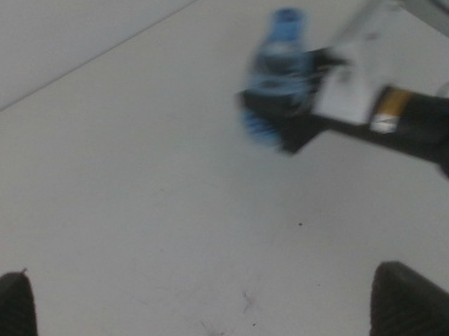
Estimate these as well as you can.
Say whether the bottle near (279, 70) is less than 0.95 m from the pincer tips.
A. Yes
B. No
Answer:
A
